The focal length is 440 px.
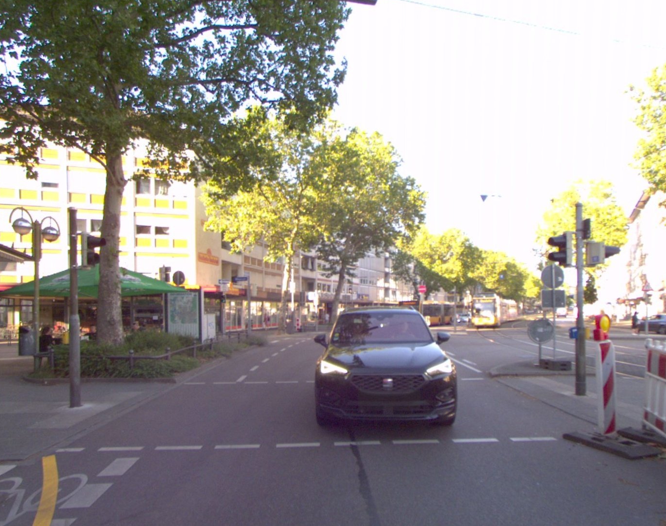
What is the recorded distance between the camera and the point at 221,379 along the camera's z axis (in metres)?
10.7

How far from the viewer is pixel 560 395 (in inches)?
317

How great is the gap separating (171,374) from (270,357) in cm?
598

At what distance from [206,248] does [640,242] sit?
204 feet

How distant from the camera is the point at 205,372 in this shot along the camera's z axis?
39.1ft

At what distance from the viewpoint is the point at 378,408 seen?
5.19 meters

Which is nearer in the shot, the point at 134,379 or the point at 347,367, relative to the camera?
the point at 347,367

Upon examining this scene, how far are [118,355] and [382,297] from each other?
231 ft

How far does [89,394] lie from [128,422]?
2929 mm

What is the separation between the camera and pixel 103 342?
11235 millimetres

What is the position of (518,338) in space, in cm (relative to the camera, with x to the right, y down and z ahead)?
(1038, 432, 2464)

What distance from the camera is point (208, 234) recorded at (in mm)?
34508

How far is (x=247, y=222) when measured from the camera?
30.5m

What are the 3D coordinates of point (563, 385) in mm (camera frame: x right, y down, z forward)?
(4759, 2568, 9020)

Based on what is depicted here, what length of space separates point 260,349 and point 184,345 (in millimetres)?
5387

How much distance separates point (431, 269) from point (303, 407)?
65931mm

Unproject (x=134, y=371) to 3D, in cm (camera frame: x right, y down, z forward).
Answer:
(-457, 249, 976)

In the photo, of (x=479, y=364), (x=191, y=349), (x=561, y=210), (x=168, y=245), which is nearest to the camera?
(x=479, y=364)

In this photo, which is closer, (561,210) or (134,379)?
(134,379)

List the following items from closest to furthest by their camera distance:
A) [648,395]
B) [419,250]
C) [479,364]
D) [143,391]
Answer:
[648,395] → [143,391] → [479,364] → [419,250]

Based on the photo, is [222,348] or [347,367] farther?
[222,348]

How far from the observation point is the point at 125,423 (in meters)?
6.68

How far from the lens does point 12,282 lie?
92.1ft
